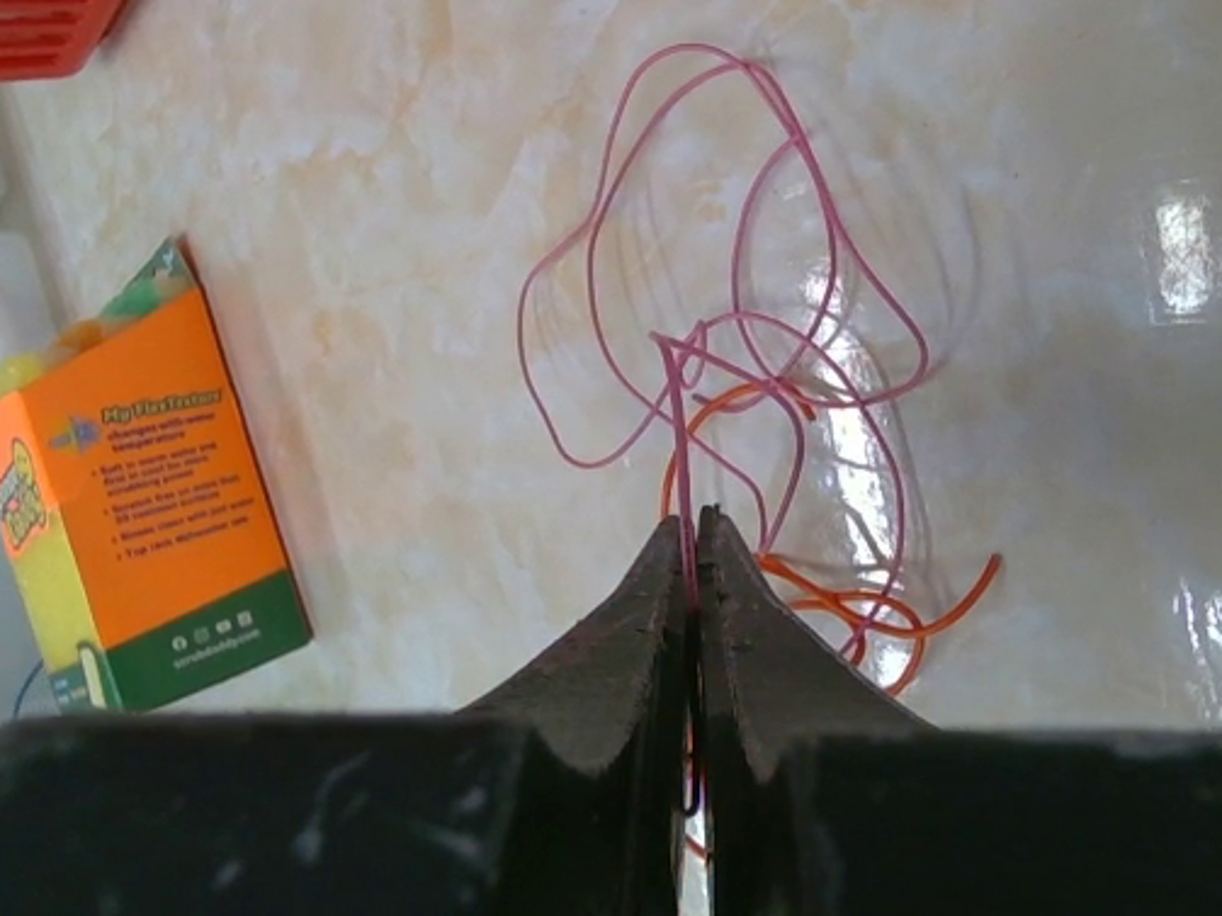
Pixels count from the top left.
The camera is separated from the orange box by 317 mm.
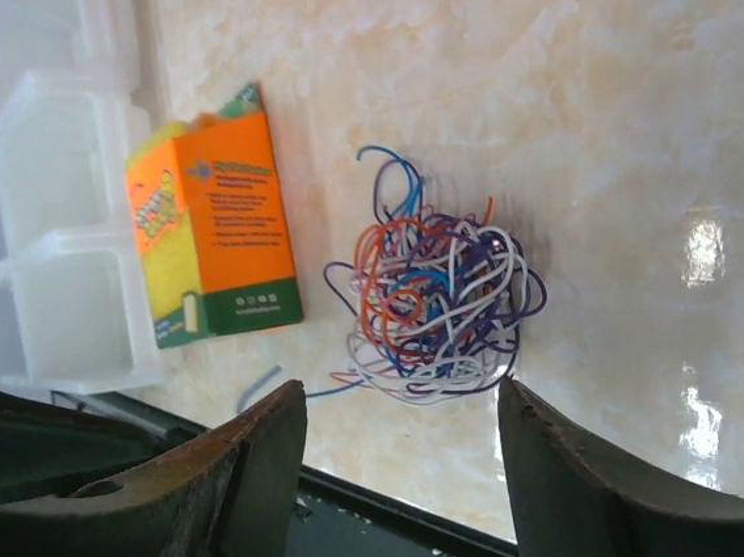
The camera is separated from the white divided tray by 499 mm.
